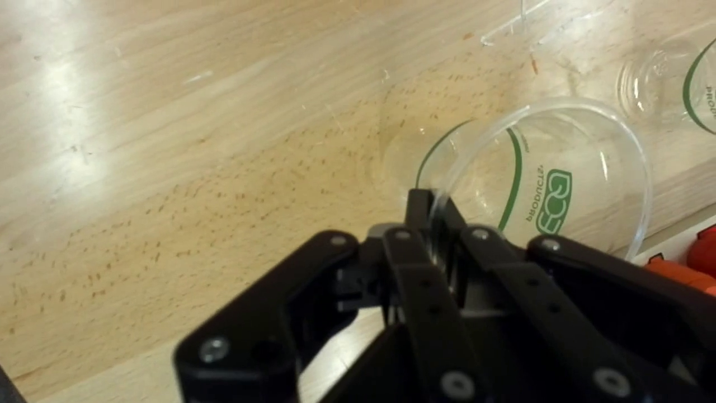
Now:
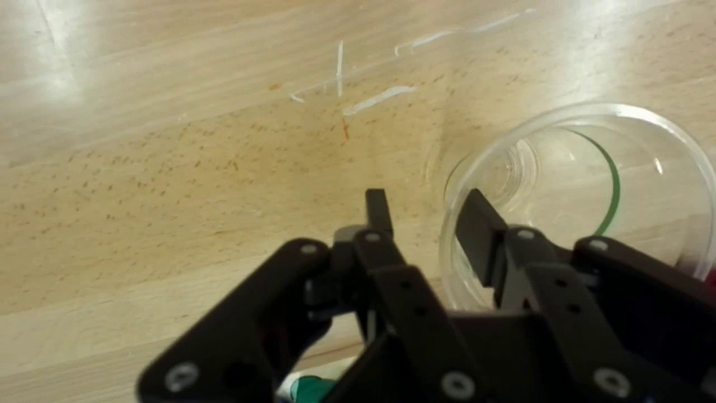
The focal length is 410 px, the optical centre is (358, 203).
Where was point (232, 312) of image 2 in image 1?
on the gripper
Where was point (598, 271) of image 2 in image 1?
on the gripper
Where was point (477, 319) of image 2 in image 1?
on the gripper
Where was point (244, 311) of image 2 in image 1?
on the gripper
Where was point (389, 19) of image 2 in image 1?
out of view
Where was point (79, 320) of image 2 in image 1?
hidden
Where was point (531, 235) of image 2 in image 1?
on the gripper
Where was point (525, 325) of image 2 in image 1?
on the gripper
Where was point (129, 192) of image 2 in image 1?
[343, 169]
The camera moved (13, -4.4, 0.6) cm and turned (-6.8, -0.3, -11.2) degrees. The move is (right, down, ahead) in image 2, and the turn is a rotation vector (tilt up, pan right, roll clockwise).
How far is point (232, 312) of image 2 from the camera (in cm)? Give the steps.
In image 1: it moves with the camera, so can't triangulate
Depth by eye ≈ 9.0 cm
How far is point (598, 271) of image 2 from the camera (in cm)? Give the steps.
In image 1: it moves with the camera, so can't triangulate
Depth by eye ≈ 11.3 cm
